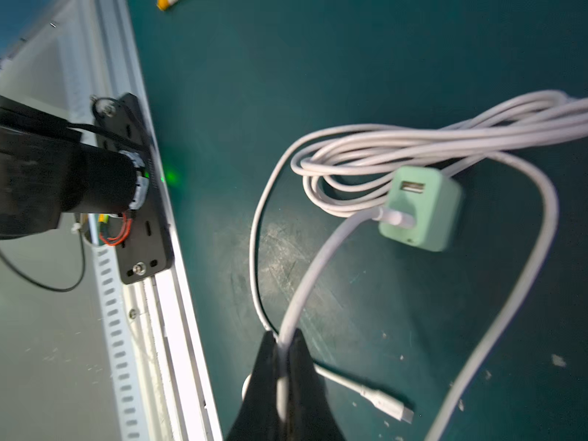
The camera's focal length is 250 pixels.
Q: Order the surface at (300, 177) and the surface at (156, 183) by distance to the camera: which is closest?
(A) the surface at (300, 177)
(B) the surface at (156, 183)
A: A
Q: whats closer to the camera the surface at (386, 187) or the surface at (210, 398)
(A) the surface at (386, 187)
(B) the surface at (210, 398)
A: A
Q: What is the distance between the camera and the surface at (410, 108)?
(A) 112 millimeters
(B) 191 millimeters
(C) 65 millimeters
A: B
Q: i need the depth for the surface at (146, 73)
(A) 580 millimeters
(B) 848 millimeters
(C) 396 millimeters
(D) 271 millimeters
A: D
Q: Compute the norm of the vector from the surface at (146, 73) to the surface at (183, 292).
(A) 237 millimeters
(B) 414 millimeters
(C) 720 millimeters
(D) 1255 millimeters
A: A
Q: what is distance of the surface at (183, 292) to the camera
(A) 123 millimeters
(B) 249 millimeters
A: B
